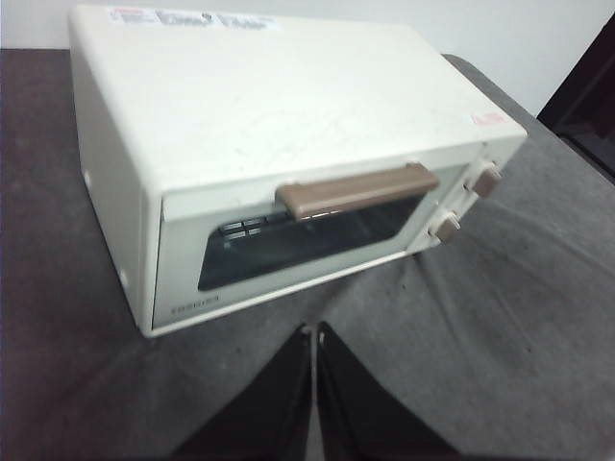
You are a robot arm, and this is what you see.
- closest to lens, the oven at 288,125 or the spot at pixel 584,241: oven at 288,125
